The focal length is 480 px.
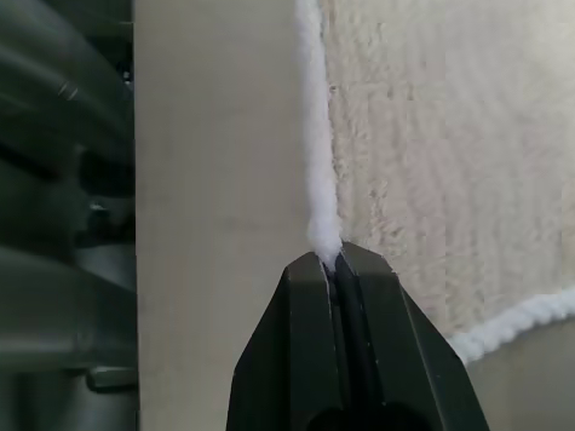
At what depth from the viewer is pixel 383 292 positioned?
72 mm

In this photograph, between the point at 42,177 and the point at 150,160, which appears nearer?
the point at 150,160

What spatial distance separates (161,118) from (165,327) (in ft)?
0.257

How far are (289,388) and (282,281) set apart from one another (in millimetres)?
21

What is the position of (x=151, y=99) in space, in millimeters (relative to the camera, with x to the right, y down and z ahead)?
(-52, -44, 184)

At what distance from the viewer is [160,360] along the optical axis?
0.154 meters

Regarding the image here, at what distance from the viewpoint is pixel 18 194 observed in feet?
2.584

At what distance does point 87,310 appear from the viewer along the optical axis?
1.433ft

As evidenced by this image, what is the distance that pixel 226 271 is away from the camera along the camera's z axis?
0.526 feet

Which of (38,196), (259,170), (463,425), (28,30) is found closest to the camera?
(463,425)

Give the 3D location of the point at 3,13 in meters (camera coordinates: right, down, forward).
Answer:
(-0.228, -0.162, 0.386)

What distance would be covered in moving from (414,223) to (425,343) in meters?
0.050

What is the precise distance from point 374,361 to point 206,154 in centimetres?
12.8

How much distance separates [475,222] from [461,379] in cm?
6.1

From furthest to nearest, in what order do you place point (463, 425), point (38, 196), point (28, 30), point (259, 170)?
point (38, 196) > point (28, 30) > point (259, 170) > point (463, 425)

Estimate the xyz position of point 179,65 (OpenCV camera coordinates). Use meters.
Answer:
(-0.042, -0.058, 0.189)

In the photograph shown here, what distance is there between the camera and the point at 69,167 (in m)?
0.813

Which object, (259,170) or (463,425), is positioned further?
(259,170)

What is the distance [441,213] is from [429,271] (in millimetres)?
14

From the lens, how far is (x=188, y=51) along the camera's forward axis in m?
0.191

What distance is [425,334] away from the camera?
6.8cm

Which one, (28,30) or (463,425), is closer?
(463,425)

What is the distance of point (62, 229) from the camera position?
0.826 m
